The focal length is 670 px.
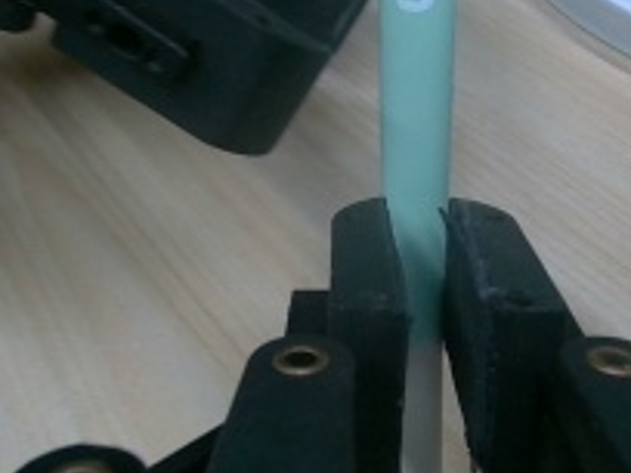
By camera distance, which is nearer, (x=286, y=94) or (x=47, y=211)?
(x=286, y=94)

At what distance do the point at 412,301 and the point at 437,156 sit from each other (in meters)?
0.021

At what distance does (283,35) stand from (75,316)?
0.087 metres

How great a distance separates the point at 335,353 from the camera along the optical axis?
0.224 ft

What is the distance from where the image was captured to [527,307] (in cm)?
7.0

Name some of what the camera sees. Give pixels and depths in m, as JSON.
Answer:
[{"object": "mint green utensil", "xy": [416, 29], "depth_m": 0.103}]

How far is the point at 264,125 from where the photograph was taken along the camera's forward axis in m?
0.114

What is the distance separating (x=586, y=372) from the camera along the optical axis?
0.064m

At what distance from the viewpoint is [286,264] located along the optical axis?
0.152 metres

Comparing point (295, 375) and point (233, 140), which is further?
point (233, 140)

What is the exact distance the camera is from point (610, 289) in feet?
0.437

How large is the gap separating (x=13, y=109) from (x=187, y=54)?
112mm

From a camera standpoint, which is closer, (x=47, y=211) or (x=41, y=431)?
(x=41, y=431)

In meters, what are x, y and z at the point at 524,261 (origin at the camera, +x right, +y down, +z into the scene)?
(0.025, 0.003, 0.078)

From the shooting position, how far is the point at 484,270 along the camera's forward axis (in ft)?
0.252

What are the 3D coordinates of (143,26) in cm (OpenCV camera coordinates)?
(-2.6, -3.3, 10.4)

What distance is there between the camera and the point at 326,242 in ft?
0.500

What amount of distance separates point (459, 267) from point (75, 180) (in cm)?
12.5
